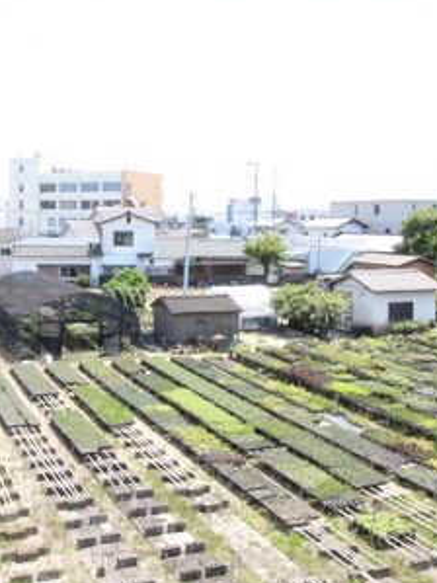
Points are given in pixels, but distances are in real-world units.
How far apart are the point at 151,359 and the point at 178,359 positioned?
1239 mm

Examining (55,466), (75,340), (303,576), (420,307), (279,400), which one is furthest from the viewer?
(420,307)

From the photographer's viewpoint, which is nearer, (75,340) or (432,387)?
(432,387)

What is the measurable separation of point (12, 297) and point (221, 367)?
13327 millimetres

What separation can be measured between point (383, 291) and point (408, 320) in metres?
2.48

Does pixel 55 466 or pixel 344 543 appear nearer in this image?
pixel 344 543

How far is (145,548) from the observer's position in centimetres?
1613

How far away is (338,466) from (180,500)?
482cm

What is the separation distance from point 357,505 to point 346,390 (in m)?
9.84

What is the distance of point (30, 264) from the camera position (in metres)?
54.0

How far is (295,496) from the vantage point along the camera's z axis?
19.2m

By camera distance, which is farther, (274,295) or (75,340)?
(274,295)

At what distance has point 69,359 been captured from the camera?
33.2 meters

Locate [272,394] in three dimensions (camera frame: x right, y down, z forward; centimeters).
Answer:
(195, 384, 2781)

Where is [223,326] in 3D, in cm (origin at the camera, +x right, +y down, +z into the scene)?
(18, 180, 3834)

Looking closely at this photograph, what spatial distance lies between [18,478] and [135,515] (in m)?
3.99

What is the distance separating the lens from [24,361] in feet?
107

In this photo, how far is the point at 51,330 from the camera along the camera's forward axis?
34.3 metres

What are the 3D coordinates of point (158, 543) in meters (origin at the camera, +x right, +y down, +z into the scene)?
(-1.35, 5.50, 16.37)

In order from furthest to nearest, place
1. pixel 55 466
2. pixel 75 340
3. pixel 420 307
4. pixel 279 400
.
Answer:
1. pixel 420 307
2. pixel 75 340
3. pixel 279 400
4. pixel 55 466

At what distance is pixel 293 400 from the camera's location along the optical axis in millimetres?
27215

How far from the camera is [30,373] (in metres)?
29.7

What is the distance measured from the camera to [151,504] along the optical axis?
18085 mm
